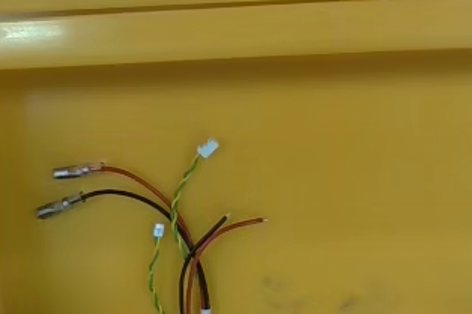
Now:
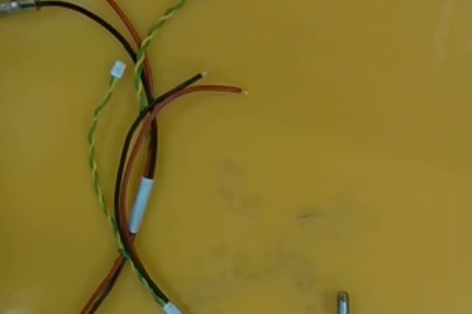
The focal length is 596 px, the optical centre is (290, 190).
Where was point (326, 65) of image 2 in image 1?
[327, 180]
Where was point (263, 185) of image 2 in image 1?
[302, 289]
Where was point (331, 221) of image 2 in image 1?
[368, 304]
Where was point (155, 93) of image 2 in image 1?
[193, 241]
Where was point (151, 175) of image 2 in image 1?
[207, 305]
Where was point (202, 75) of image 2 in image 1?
[226, 217]
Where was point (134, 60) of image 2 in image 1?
[169, 219]
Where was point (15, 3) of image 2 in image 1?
[66, 202]
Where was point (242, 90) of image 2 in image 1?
[264, 219]
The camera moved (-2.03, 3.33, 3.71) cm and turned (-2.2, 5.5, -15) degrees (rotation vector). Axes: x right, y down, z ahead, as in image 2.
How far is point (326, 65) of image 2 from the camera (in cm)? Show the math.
In image 1: (327, 180)
Lens distortion: small
Without the rotation = (327, 180) rotated by (2.2, -5.5, 15) degrees = (275, 160)
Shift in y = 160 - 65 = 95 px
Pixels from centre = 160 - 190 = -30 px
Depth = (focal length * move down - pixels from centre * move ahead) / shift = (596 * 3.33 - (-30) * 3.71) / 95 = (1984.68 - (-111.3)) / 95 = 2095.98 / 95 = 22.1 cm
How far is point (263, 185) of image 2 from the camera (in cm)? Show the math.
In image 1: (302, 289)
Lens distortion: small
Without the rotation = (302, 289) rotated by (2.2, -5.5, 15) degrees = (222, 259)
Shift in y = 259 - 185 = 74 px
Pixels from centre = 259 - 190 = 69 px
Depth = (focal length * move down - pixels from centre * move ahead) / shift = (596 * 3.33 - 69 * 3.71) / 74 = (1984.68 - 255.99) / 74 = 1728.69 / 74 = 23.4 cm
